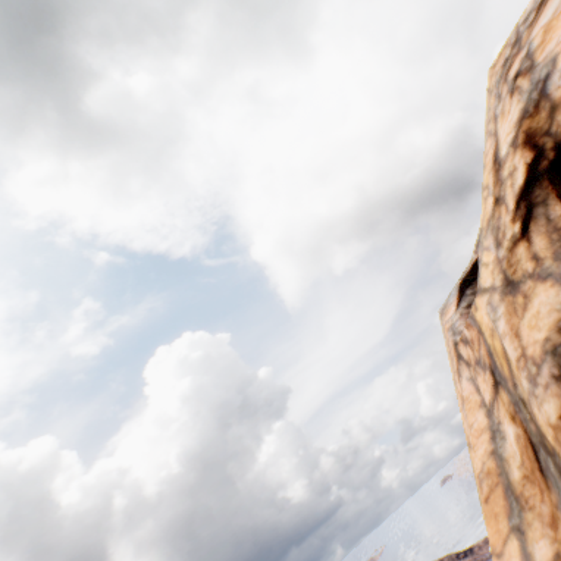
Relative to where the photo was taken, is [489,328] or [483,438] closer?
[489,328]

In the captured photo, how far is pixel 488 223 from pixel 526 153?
0.99 meters

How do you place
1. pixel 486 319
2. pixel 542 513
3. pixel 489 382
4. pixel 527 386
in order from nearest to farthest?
pixel 527 386
pixel 542 513
pixel 486 319
pixel 489 382

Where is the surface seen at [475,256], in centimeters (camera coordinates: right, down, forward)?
(438, -55, 982)

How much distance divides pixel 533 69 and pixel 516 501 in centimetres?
488

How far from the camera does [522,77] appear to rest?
517 centimetres

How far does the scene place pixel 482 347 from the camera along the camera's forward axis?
581 cm

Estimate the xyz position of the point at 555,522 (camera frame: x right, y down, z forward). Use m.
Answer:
(2.81, 2.39, 4.54)

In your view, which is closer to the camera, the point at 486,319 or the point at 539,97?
the point at 539,97

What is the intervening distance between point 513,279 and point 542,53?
256cm

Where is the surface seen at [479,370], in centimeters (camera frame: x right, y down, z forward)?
(277, 120, 614)

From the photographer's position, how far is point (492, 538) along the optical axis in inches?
214

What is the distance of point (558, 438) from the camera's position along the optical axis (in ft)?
12.7

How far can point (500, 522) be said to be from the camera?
537 centimetres

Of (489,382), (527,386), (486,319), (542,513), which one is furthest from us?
(489,382)

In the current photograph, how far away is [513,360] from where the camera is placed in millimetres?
4719

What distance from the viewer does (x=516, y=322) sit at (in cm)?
469

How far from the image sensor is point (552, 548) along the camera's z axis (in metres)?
4.52

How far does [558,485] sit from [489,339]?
169 cm

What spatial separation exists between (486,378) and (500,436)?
0.71 metres

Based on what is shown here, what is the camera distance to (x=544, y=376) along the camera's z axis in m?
4.16

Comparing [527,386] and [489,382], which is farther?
[489,382]

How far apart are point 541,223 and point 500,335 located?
130cm
